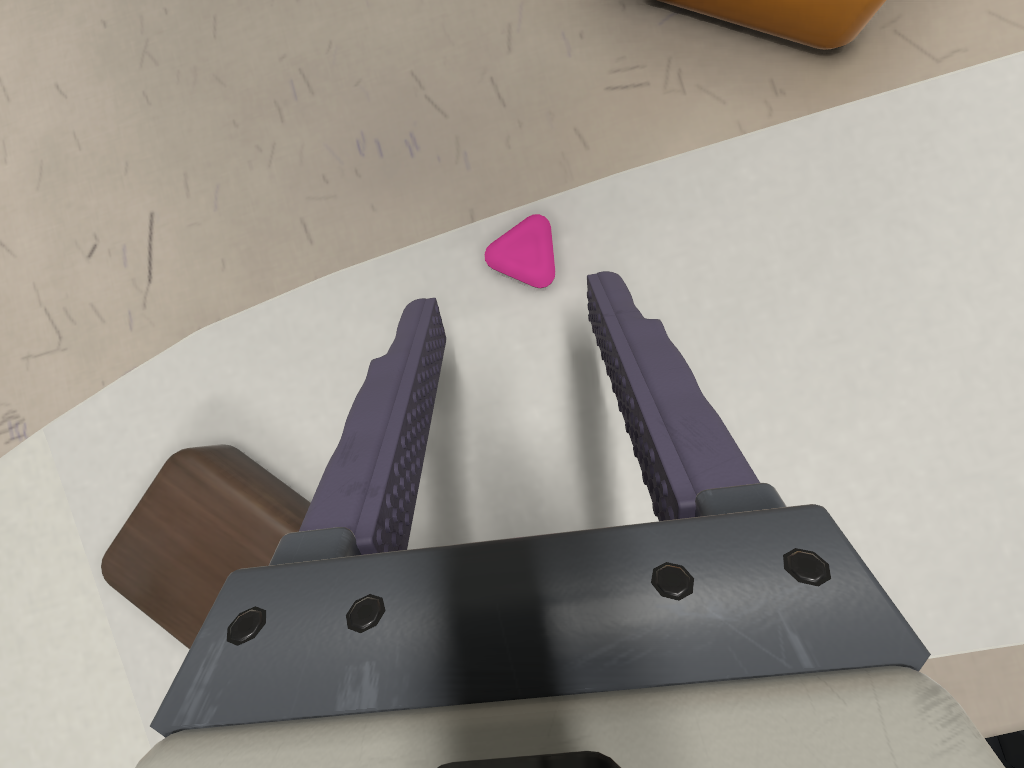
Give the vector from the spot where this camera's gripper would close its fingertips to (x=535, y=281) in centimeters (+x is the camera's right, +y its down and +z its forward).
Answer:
(1.0, -2.1, 5.4)

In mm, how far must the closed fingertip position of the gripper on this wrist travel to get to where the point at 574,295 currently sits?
65

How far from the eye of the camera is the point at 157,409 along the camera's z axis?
23.8cm

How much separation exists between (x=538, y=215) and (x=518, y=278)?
3.1 centimetres

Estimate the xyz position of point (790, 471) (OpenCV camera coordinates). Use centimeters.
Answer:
(12.3, 3.9, 21.1)

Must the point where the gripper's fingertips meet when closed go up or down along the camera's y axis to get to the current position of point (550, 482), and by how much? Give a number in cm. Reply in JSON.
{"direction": "down", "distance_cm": 7.2}

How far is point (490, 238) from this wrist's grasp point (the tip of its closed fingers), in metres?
0.076

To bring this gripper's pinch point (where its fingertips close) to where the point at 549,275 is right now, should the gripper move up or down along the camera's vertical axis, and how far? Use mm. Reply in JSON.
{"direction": "up", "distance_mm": 23}

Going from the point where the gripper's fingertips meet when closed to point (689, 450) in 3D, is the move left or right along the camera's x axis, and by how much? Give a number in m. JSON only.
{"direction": "right", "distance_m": 0.031}

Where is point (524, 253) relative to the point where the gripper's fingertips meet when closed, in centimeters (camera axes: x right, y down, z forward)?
(0.5, -3.4, 5.4)

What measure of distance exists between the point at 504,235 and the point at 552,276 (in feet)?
0.098

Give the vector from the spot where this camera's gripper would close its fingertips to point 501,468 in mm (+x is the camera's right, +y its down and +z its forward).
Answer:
(-6, 66, 56)

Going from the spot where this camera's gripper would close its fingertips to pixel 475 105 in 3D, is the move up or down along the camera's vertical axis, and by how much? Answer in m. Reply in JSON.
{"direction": "up", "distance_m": 0.109}

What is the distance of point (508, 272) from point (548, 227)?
0.028 m

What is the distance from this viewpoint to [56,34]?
0.254m

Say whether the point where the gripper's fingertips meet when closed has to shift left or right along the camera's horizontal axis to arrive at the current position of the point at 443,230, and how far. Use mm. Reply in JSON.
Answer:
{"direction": "left", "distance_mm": 34}

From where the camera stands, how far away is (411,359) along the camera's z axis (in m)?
0.130

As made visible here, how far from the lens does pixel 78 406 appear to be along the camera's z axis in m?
0.241

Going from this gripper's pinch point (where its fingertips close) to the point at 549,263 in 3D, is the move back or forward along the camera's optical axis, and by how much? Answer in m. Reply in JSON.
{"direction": "forward", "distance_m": 0.053}

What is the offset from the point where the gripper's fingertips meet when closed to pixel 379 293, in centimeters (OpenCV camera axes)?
(-6.5, -1.7, 6.5)
